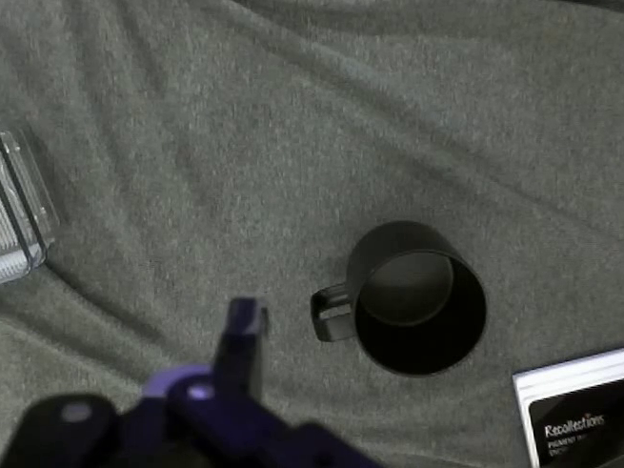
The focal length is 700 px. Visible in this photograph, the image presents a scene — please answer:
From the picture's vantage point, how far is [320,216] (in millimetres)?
514

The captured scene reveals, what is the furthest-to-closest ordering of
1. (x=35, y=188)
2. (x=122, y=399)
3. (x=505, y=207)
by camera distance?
1. (x=122, y=399)
2. (x=505, y=207)
3. (x=35, y=188)

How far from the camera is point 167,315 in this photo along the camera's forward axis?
53.3 centimetres

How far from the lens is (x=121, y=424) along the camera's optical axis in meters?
0.111

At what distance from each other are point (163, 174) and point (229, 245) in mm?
69

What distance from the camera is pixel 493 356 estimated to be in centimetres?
53.6

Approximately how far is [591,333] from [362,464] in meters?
0.492

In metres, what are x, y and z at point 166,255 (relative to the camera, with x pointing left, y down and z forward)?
(0.108, 0.016, 0.522)

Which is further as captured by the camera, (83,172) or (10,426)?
(10,426)

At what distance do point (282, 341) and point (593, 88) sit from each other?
292 mm

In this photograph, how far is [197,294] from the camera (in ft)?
1.735

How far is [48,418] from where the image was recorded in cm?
10.4

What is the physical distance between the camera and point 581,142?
0.498 meters

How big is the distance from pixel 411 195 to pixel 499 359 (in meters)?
0.148

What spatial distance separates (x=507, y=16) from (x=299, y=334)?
27.3 cm

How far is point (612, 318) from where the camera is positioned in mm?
529

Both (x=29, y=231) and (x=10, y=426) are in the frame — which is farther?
(x=10, y=426)

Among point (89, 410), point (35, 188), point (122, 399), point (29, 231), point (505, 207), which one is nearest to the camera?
point (89, 410)

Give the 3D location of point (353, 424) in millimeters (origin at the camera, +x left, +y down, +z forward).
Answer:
(-33, 152, 551)

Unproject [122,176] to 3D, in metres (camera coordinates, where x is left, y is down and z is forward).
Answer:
(0.136, -0.041, 0.509)

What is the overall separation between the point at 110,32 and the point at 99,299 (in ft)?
0.635

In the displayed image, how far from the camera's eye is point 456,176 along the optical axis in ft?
1.653

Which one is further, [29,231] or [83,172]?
[83,172]
